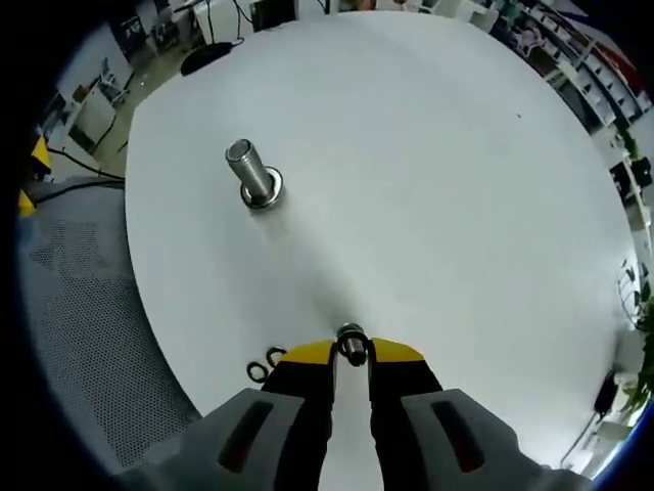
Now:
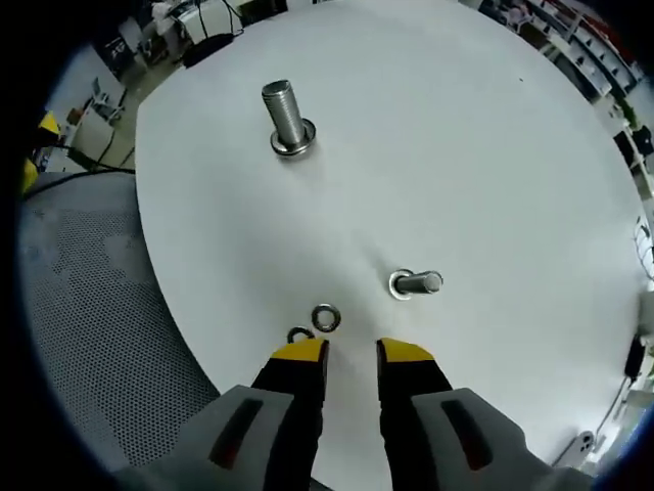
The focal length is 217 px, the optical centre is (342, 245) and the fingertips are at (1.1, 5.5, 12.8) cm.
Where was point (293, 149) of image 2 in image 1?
[262, 202]
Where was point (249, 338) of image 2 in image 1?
[224, 356]
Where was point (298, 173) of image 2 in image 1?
[266, 224]
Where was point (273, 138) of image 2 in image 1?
[242, 189]
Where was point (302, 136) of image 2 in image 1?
[270, 190]
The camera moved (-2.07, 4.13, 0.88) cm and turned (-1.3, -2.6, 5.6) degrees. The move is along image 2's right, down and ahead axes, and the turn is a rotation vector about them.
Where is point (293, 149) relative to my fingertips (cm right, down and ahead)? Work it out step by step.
Same point in image 1: (262, 202)
Lens distortion: too large to triangulate
Depth by eye ≈ 14.6 cm
Right of the camera ≈ -3.6 cm
Down from the camera ≈ -7.1 cm
From the fingertips = (right, down, depth) − fingertips = (-3.6, -7.1, 14.6) − (1.1, 5.5, 12.8) = (-4.7, -12.6, 1.8) cm
Is that point where the fingertips would close? no
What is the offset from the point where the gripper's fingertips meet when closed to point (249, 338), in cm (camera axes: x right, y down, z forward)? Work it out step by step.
Same point in image 1: (224, 356)
Lens distortion: too large to triangulate
Depth by eye ≈ 13.6 cm
Right of the camera ≈ -6.7 cm
Down from the camera ≈ 6.7 cm
From the fingertips = (right, down, depth) − fingertips = (-6.7, 6.7, 13.6) − (1.1, 5.5, 12.8) = (-7.8, 1.2, 0.8) cm
Is that point where the fingertips would close? no
